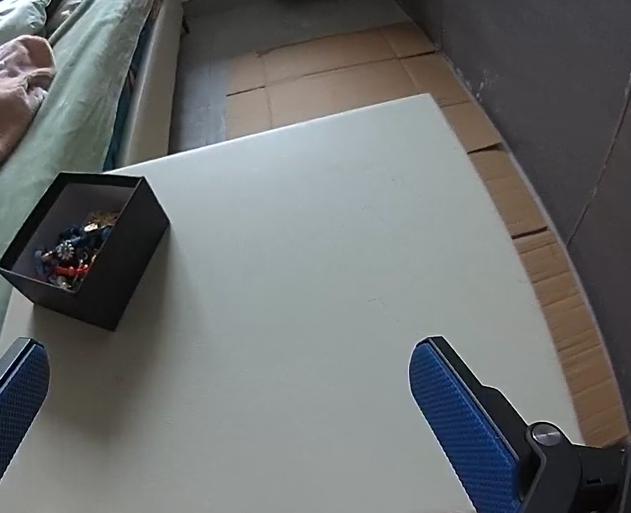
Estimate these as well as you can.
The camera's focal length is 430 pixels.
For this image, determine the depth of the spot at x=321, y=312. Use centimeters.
around 29.5 centimeters

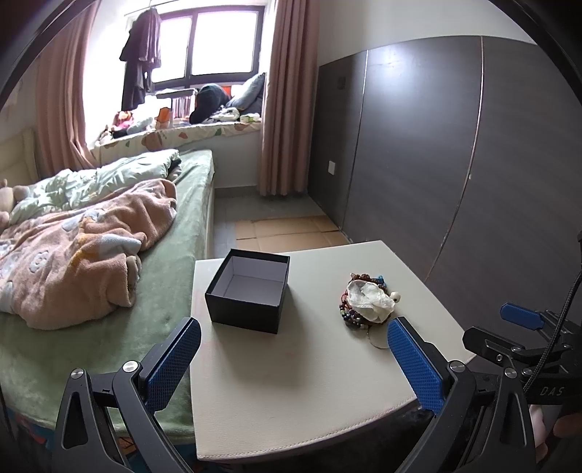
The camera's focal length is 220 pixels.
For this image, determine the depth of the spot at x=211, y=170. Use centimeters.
around 119.6 centimeters

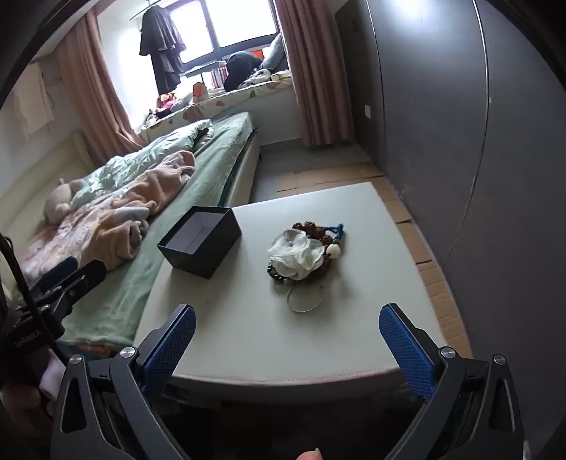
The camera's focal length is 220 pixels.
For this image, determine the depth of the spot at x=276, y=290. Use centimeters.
around 29.3 centimeters

